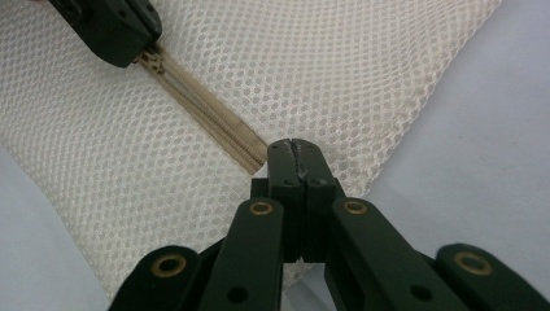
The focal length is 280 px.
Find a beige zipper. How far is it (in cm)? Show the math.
Location: (227, 128)
Edges: (194, 117), (215, 97)
Size in the image = sqrt((215 - 194)**2 + (117 - 97)**2) = 29 px
Physical size ~ 1.1 cm
Depth = focal length * physical size / size in the image = 280 * 1.1 / 29 = 10.6 cm
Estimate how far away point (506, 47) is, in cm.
12.3
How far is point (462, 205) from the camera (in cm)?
9.9
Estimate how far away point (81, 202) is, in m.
0.10
